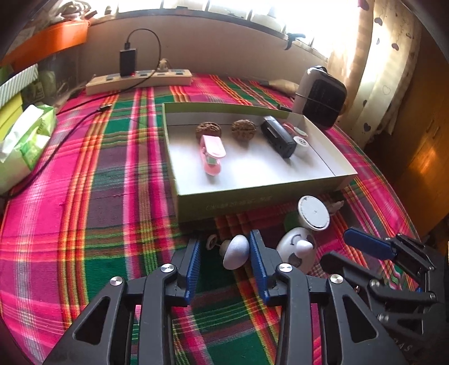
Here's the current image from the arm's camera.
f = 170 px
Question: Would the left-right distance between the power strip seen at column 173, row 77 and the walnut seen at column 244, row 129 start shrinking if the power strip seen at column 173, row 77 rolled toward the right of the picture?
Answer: yes

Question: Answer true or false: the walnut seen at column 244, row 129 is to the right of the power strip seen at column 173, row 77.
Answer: true

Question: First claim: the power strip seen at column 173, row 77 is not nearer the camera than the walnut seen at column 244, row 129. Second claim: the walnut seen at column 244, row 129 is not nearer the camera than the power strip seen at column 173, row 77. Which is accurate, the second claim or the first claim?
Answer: the first claim

